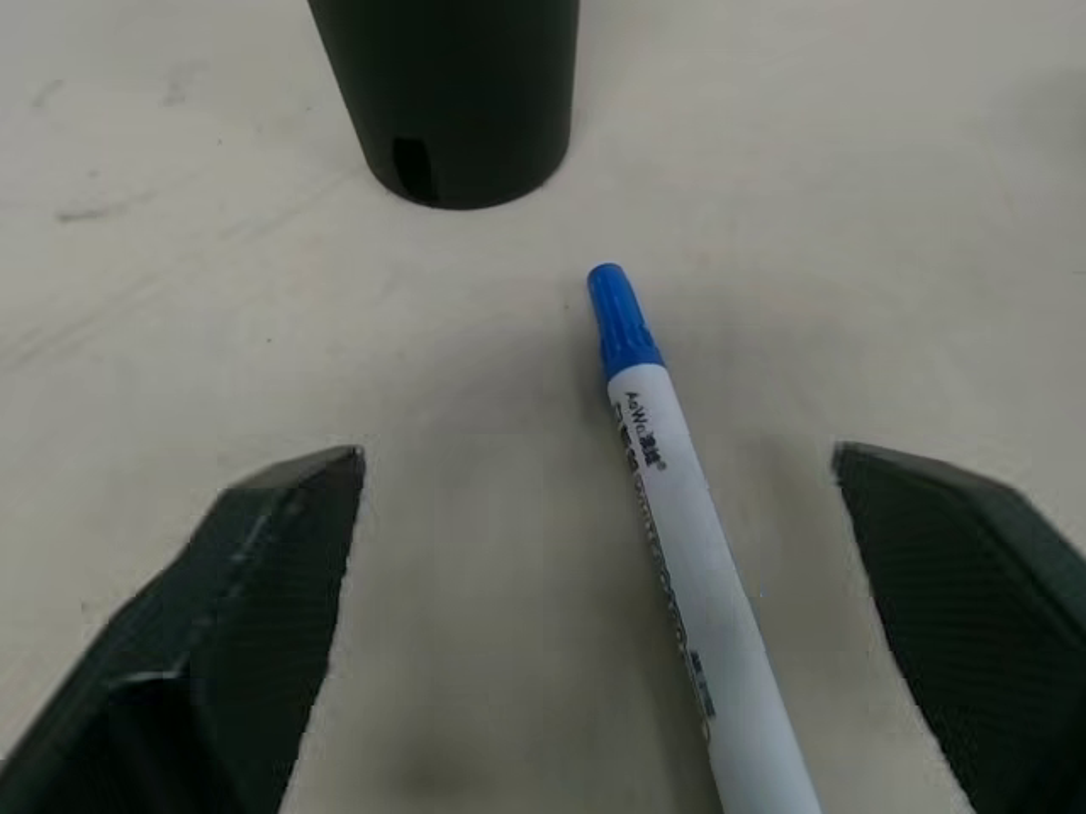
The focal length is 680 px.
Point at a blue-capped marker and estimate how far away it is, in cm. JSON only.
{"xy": [755, 758], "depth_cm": 9.7}
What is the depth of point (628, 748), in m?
0.11
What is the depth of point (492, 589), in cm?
12.0
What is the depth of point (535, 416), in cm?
14.1
